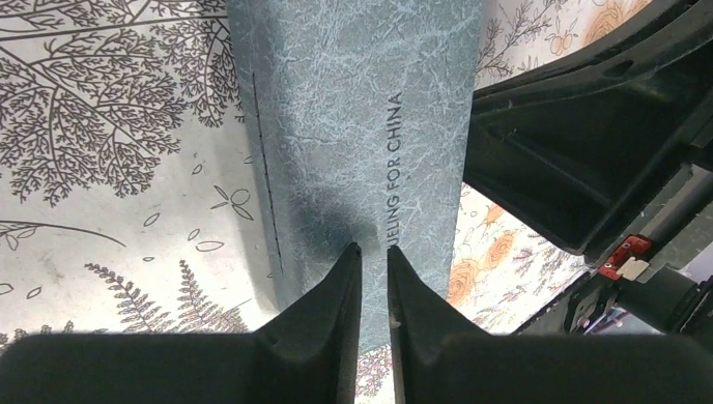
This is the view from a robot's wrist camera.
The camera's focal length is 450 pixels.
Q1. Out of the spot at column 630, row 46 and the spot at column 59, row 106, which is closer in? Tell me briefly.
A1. Should be the spot at column 59, row 106.

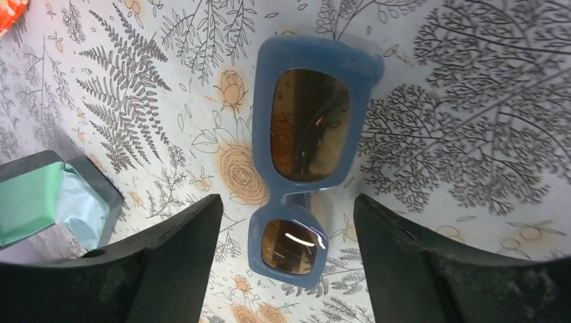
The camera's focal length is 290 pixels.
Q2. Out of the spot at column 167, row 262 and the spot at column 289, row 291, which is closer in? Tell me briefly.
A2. Should be the spot at column 167, row 262.

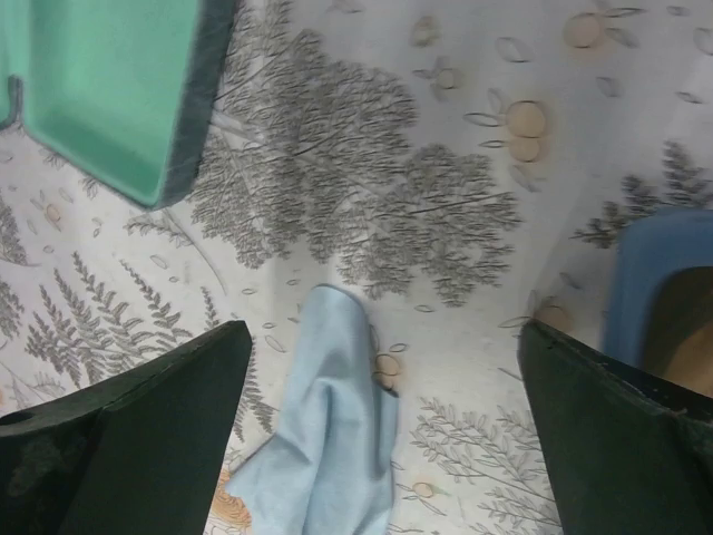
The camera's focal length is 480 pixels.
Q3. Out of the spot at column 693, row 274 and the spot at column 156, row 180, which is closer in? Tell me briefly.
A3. Should be the spot at column 693, row 274.

